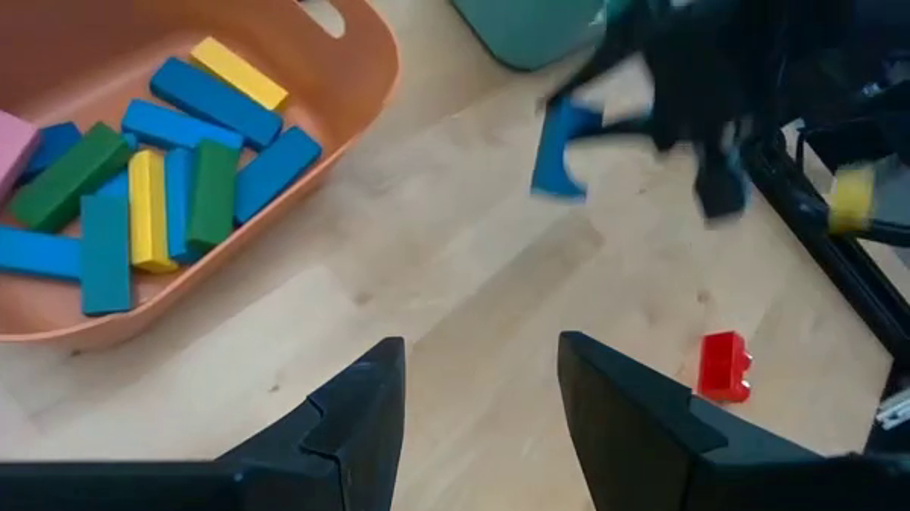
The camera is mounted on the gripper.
Operator: What lateral offset separates the green bar at pixel (x=46, y=203) from the gripper's fingertips (inches)? No need to be exact.
Robot: 9 in left
Operator: Estimate the distance from the camera to the green bar at pixel (x=46, y=203). (Unit: inches) No need to be exact.
Robot: approximately 11 in
